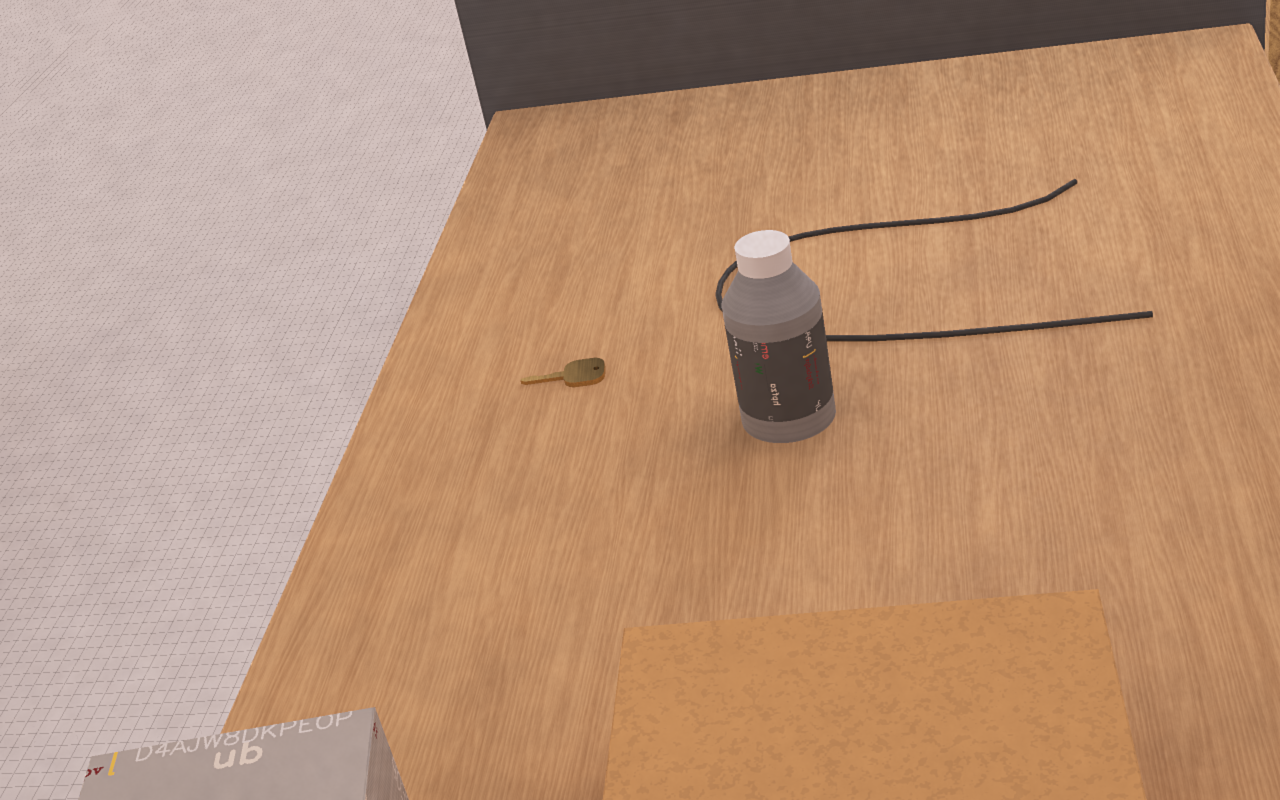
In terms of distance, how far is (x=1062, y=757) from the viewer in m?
0.611

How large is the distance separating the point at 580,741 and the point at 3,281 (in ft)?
8.792

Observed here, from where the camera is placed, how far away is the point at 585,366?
1043 mm

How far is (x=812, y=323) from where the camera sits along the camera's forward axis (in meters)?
0.910

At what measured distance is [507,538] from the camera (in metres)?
0.916

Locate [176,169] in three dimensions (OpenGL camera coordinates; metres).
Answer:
(-0.963, 0.479, -3.454)

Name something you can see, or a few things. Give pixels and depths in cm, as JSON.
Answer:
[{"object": "key", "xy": [574, 374], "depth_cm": 103.7}]

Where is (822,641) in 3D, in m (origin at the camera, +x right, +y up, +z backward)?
(0.075, -0.099, -0.685)

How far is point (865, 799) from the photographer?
0.611 metres

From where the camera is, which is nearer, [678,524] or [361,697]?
[361,697]

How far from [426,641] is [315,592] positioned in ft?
0.283

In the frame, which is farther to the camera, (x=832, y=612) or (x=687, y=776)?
(x=832, y=612)

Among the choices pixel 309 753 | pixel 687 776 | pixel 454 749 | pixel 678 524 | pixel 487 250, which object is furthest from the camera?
pixel 487 250

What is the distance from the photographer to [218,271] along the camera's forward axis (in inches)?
119.08

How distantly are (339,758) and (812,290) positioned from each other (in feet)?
1.248

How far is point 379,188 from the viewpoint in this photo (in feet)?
10.492

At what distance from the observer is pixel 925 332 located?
100.5 centimetres

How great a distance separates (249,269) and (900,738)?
2536mm
